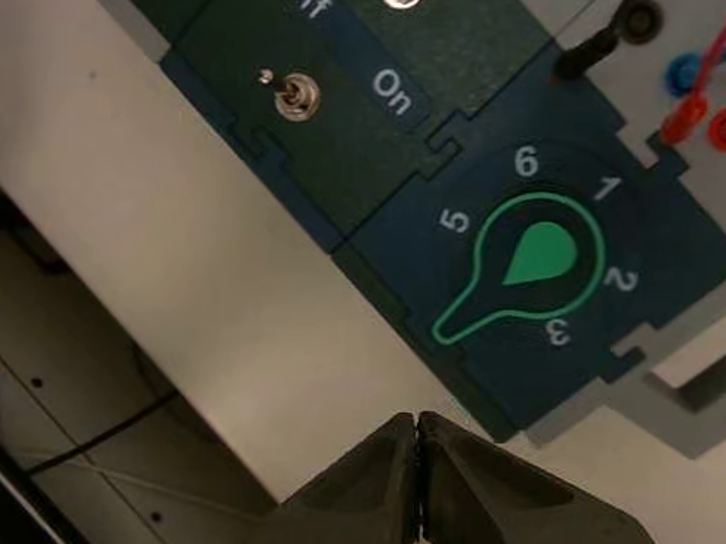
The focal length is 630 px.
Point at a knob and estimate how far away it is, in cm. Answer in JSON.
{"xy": [524, 262], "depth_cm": 20.6}
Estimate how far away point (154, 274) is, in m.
0.36
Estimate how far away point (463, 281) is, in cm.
23.2
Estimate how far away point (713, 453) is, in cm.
31.1
